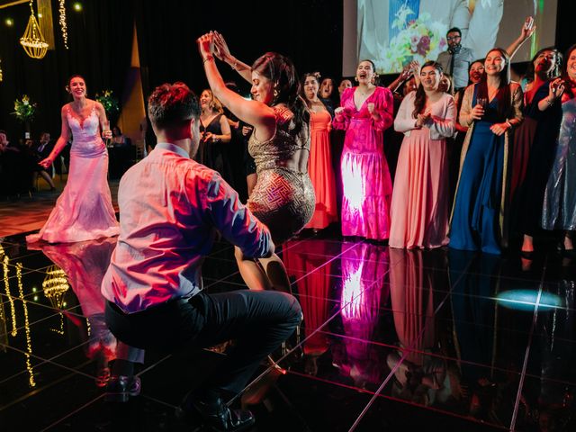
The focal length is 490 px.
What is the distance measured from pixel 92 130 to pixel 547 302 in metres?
4.71

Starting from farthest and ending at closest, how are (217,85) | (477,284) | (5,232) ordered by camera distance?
1. (5,232)
2. (477,284)
3. (217,85)

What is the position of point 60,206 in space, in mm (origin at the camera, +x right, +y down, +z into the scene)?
(-2514, -105, 5453)

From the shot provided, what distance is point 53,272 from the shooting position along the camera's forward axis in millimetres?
4242

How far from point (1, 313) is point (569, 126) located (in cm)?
504

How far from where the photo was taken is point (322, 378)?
238 cm

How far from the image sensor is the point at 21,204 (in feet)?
27.8

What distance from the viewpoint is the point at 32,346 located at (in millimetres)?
2787

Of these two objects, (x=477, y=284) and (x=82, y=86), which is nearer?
(x=477, y=284)

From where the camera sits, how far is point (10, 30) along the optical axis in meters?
15.2

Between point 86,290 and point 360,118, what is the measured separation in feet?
10.1

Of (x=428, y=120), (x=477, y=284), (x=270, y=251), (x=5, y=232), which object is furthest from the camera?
(x=5, y=232)

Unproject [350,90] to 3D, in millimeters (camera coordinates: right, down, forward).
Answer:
(657, -1319, 5180)

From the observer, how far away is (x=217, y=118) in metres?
6.09

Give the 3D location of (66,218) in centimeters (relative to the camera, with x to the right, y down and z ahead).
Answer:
(-243, 2, 540)

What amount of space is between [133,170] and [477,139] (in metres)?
3.80

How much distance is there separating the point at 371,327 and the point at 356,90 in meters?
2.88

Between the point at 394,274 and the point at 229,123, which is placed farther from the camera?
the point at 229,123

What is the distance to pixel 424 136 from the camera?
4824 mm

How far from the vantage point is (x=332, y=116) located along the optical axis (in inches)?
247

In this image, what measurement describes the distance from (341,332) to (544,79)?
3553 mm

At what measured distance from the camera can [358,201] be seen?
17.6ft

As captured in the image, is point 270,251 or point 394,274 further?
point 394,274
